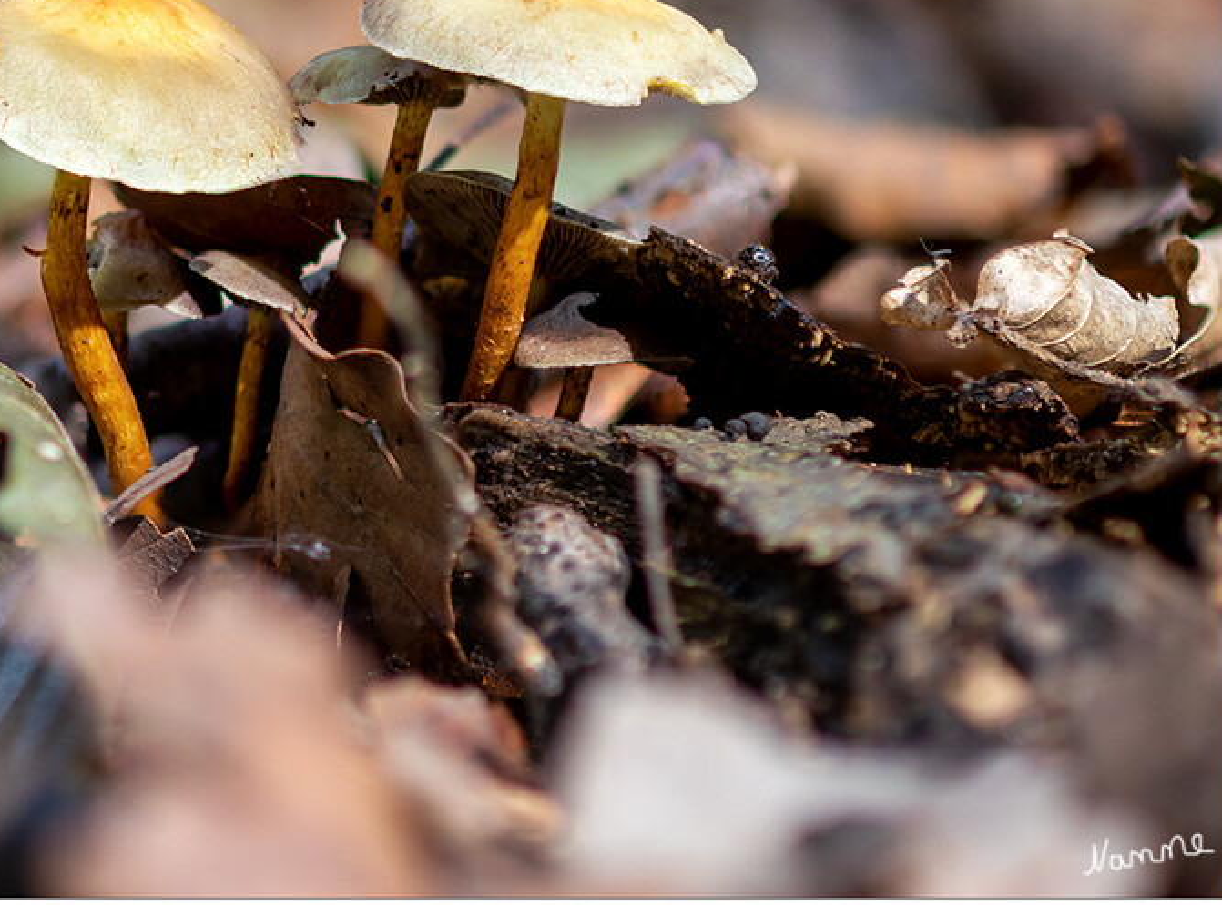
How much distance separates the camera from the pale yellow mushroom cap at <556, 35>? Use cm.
about 18.0 cm
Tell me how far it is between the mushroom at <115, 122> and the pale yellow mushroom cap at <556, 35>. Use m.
about 0.043 m
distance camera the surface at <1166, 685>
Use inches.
about 5.7 in
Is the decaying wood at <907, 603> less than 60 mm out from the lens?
no
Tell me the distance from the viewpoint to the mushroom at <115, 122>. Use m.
about 0.181 m
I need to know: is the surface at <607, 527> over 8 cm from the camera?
yes
